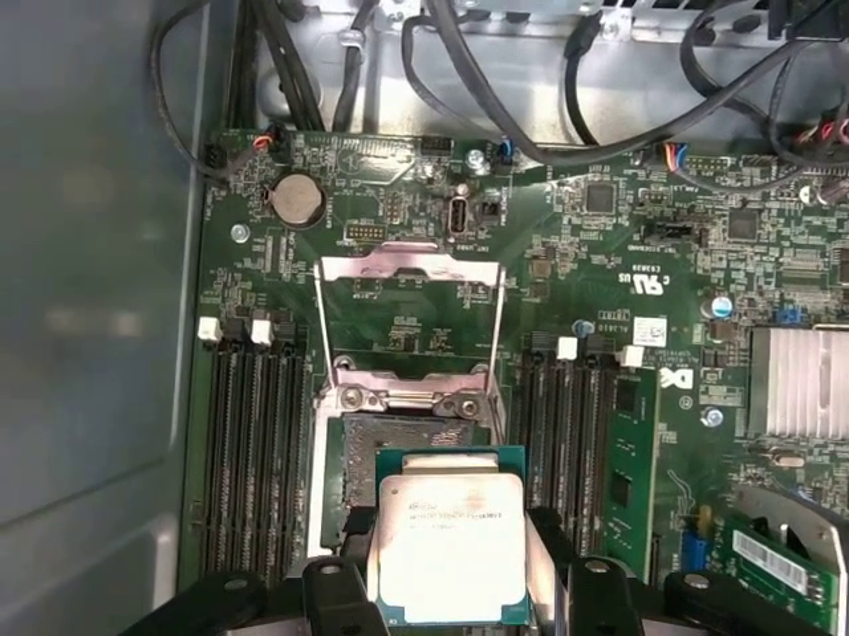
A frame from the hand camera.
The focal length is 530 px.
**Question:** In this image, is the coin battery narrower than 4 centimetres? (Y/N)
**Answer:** Y

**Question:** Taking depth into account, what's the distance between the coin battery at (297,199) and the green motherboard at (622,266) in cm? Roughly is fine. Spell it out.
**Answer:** thirteen centimetres

